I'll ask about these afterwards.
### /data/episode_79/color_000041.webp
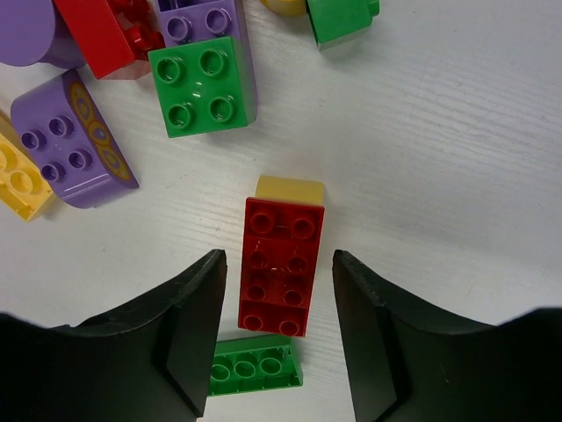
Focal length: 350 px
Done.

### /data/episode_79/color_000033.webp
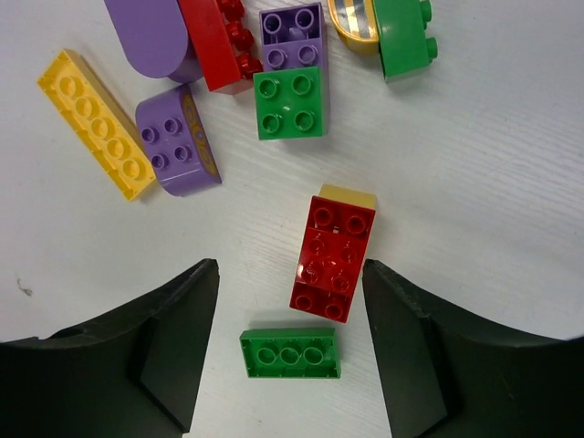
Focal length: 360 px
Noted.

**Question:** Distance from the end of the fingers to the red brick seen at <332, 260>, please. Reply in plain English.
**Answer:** The separation between the fingertips and the red brick seen at <332, 260> measures 4.0 cm.

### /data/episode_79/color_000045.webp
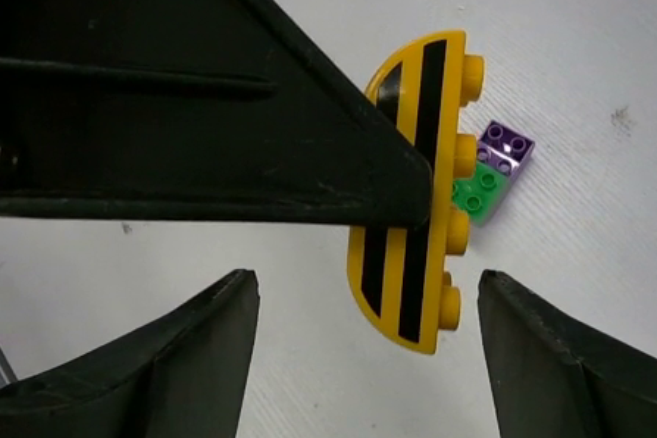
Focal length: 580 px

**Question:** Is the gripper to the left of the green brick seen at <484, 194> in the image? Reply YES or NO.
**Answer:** YES.

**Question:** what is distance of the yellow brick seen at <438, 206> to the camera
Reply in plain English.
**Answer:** The yellow brick seen at <438, 206> lies at roughly 11.1 cm from the camera.

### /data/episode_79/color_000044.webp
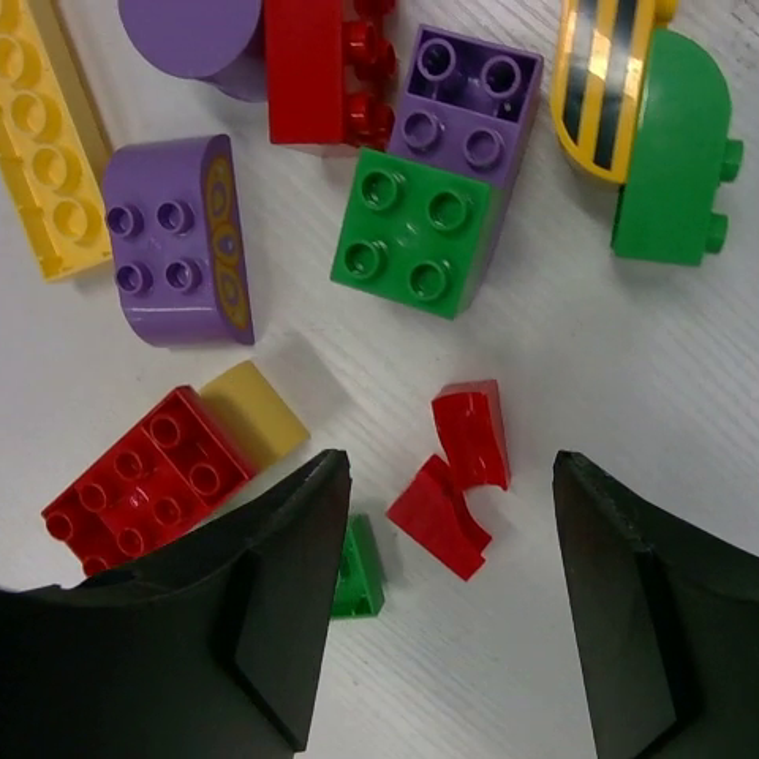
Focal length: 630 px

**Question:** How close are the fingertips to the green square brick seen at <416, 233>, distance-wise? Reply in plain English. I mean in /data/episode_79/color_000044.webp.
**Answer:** Distance from the claw tips to the green square brick seen at <416, 233> is estimated at 5.4 cm.

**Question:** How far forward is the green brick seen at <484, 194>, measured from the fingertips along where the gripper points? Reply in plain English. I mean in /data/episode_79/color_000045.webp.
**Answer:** The fingertips would draw level with the green brick seen at <484, 194> after a forward move of 13.9 cm.

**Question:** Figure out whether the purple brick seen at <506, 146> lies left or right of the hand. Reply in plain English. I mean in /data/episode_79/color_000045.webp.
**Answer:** Relative to the gripper, the purple brick seen at <506, 146> is on the right.

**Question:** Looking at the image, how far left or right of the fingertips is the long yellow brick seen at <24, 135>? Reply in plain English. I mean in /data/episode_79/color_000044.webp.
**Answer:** The lateral shift required before the jaws line up with the long yellow brick seen at <24, 135> is 12.6 cm left.

